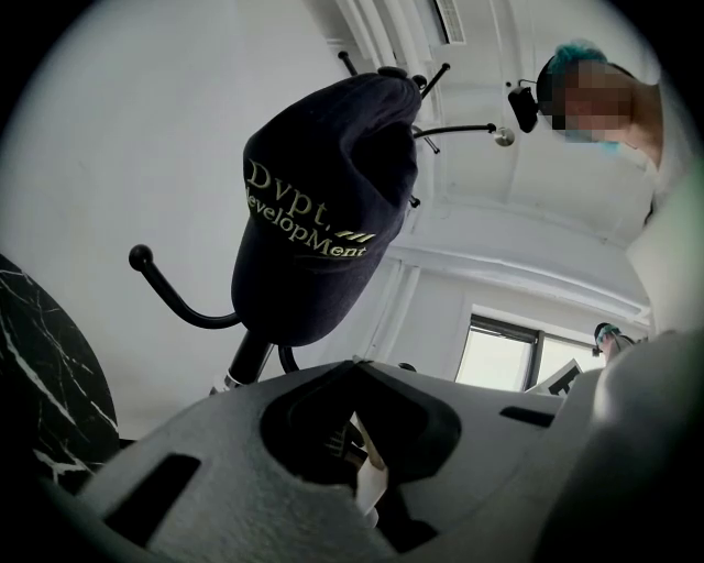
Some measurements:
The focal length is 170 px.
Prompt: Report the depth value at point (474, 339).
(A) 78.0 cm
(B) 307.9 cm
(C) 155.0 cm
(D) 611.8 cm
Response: C

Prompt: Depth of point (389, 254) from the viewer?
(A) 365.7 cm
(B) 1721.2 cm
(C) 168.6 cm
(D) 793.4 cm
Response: C

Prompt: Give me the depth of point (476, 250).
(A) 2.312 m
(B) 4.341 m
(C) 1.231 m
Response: C

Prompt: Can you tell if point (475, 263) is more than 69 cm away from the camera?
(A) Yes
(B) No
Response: A

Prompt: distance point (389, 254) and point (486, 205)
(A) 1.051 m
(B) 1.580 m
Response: B

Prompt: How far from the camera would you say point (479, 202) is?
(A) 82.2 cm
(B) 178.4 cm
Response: B

